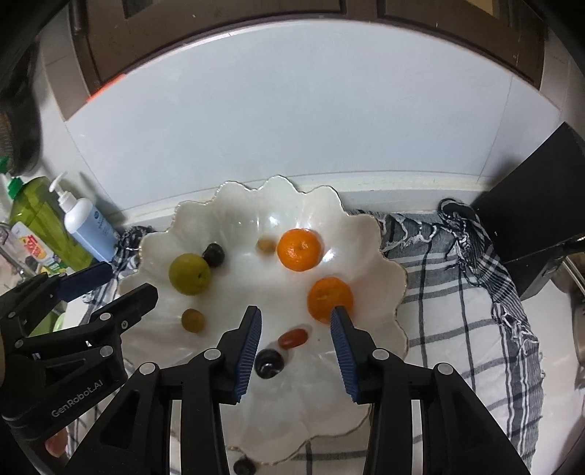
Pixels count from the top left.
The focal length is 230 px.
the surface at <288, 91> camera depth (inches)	7.2
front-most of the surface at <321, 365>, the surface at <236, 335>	surface at <236, 335>
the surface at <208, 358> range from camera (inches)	2.9
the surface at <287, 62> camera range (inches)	6.1
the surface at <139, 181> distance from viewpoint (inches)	9.9
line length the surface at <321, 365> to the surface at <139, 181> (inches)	12.9
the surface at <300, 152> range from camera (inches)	9.7
